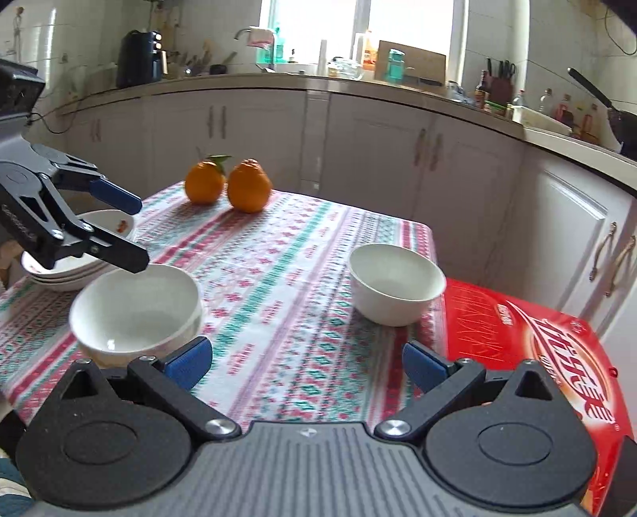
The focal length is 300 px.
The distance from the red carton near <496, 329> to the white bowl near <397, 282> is 156 millimeters.
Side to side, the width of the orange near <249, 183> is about 78 millimeters.
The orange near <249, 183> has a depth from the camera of 478 millimeters.
